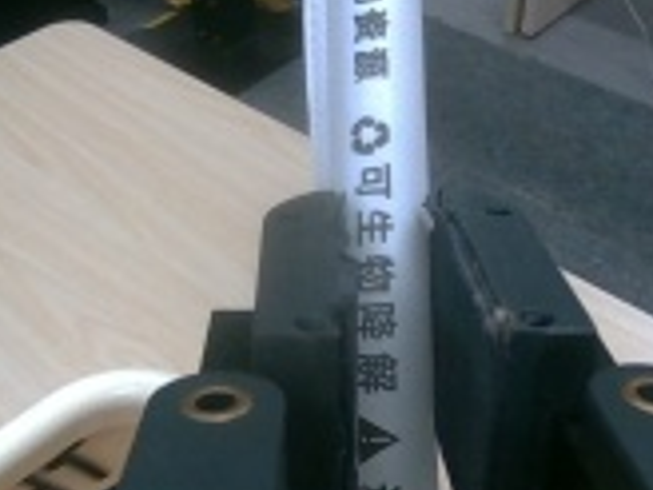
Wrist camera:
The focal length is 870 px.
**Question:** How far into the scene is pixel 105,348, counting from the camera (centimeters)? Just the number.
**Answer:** 38.1

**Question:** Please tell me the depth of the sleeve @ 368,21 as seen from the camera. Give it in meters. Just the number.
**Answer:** 0.106

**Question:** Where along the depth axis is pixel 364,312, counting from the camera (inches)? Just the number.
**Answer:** 3.7

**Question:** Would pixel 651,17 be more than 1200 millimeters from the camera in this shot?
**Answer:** yes

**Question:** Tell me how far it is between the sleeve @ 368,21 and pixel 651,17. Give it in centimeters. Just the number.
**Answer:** 182.1

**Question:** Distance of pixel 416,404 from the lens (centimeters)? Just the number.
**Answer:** 9.2

